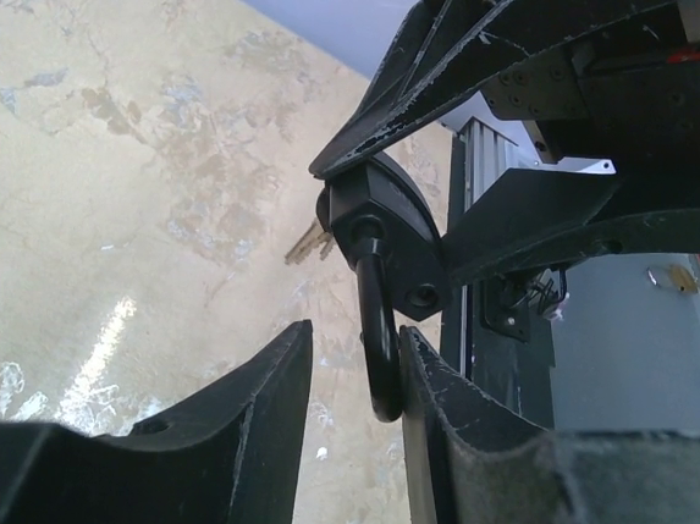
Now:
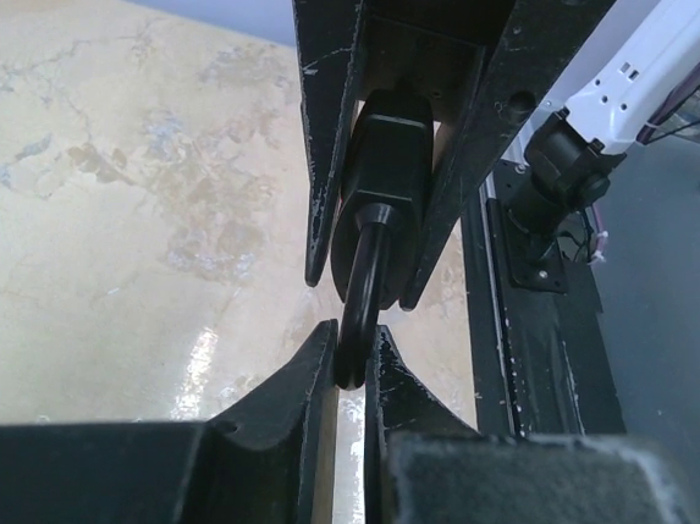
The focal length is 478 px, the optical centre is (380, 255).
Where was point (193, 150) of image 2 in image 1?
[209, 123]
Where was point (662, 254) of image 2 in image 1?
[610, 324]
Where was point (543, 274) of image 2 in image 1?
[511, 320]
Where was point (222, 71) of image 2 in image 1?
[249, 52]
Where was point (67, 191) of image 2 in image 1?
[75, 132]
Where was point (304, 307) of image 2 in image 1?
[293, 305]
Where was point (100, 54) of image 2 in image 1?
[130, 0]
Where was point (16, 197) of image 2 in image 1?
[19, 125]
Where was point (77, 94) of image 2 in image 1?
[100, 35]
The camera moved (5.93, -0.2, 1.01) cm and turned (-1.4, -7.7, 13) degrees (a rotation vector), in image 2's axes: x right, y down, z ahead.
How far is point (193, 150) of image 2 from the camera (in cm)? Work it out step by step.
Match in image 1: (209, 123)
Lens distortion: small
Without the rotation = (209, 123) rotated by (1.4, 7.7, -13) degrees = (252, 150)
Disparity in x = 252 - 193 = 59 px
Pixels from centre = 252 - 380 = -128 px
Depth = (focal length * move right - pixels from centre * move ahead) / disparity = (478 * 5.93 - (-128) * 1.01) / 59 = (2834.54 - (-129.28)) / 59 = 2963.82 / 59 = 50.2 cm
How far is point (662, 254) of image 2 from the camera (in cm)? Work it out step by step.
Match in image 1: (610, 324)
Lens distortion: small
Without the rotation = (610, 324) rotated by (1.4, 7.7, -13) degrees = (703, 252)
Disparity in x = 703 - 662 = 41 px
Pixels from centre = 703 - 380 = 323 px
Depth = (focal length * move right - pixels from centre * move ahead) / disparity = (478 * 5.93 - 323 * 1.01) / 41 = (2834.54 - 326.23) / 41 = 2508.31 / 41 = 61.2 cm
